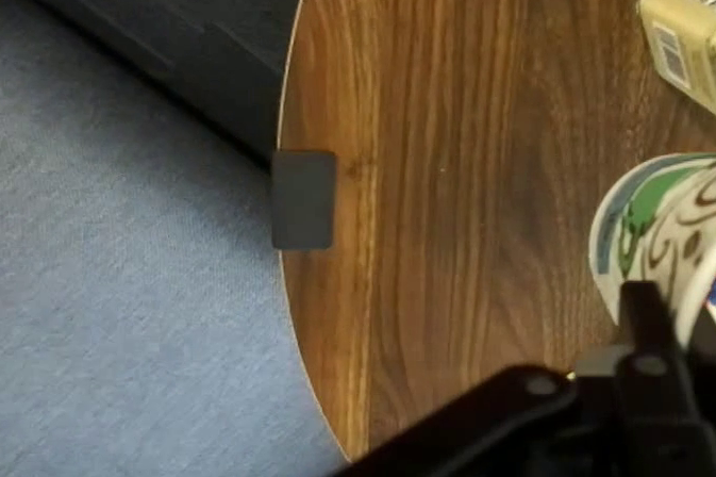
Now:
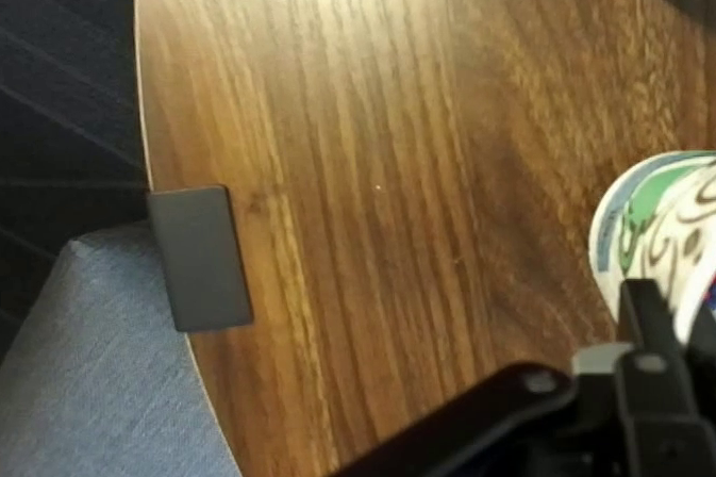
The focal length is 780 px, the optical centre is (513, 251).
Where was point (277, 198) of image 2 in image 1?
[369, 167]
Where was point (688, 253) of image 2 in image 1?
moved
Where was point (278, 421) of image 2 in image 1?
[333, 313]
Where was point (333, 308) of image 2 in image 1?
[390, 244]
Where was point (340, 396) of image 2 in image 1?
[381, 302]
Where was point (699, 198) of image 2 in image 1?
moved
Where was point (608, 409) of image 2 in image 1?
on the gripper
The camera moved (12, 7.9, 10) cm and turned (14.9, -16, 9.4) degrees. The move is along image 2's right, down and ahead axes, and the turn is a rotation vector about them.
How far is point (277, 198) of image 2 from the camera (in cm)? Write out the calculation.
Match in image 1: (369, 167)
Lens distortion: small
With the camera's turn undone = (369, 167) rotated by (-14.9, 16, -9.4) degrees = (594, 378)
Parallax in x = 594 − 277 = 317 px
Pixels from centre = 594 − 513 = 81 px
Depth = (focal length × move right − pixels from centre × move ahead) ÷ parallax = (780 × 12 − 81 × 10) ÷ 317 = (9360 − 810) ÷ 317 = 8550 ÷ 317 = 27.0 cm
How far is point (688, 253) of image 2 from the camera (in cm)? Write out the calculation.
Match in image 1: it moved, so can't triangulate
Depth by eye ≈ 15.9 cm
